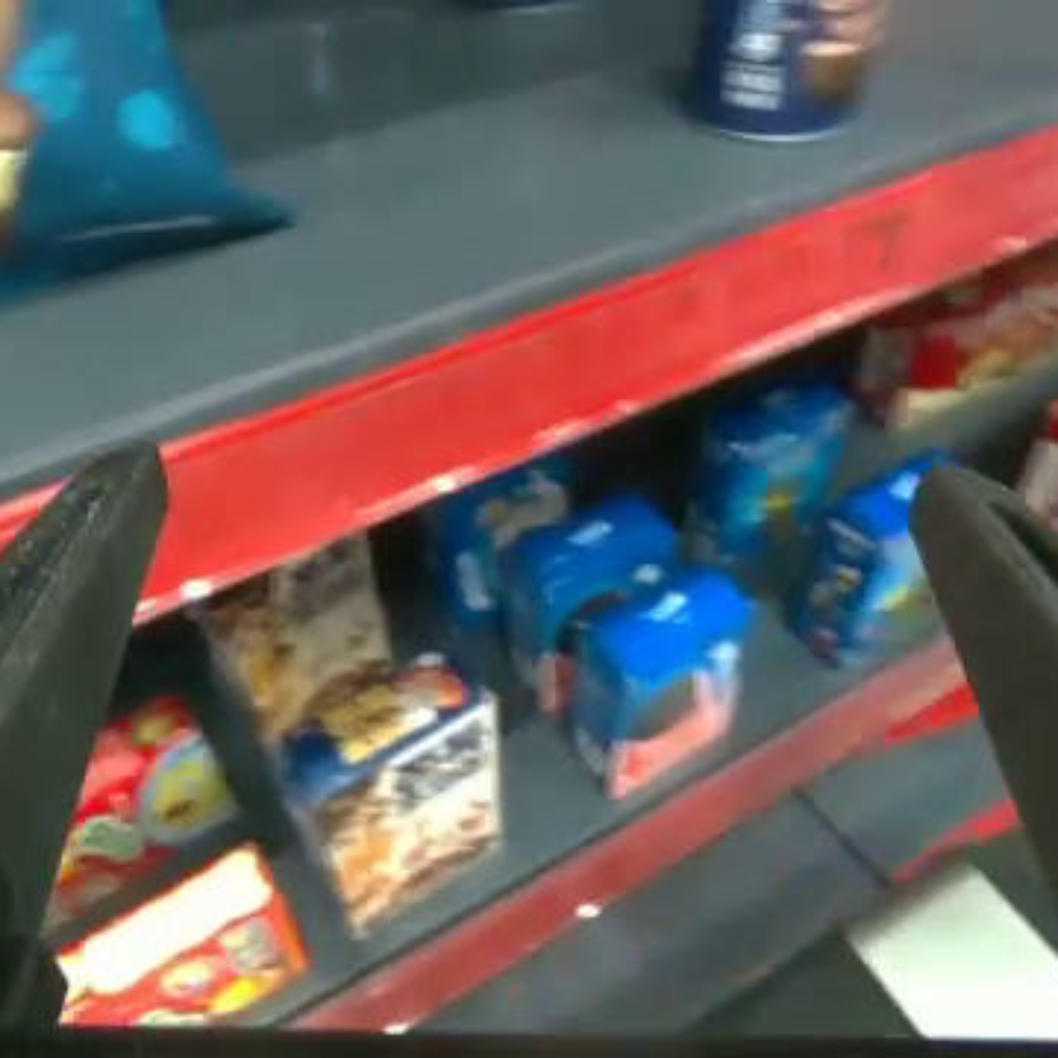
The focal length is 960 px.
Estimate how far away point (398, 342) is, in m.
0.275
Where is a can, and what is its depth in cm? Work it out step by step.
Location: (786, 48)
Endpoints: (695, 70), (868, 70)
Span in the image = 868 - 695 = 173 px
Real span: about 6.5 cm
Distance from the camera = focal length * real span / span in the image = 960 * 6.5 / 173 = 36.1 cm
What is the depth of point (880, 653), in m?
0.709
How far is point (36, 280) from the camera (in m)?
0.294
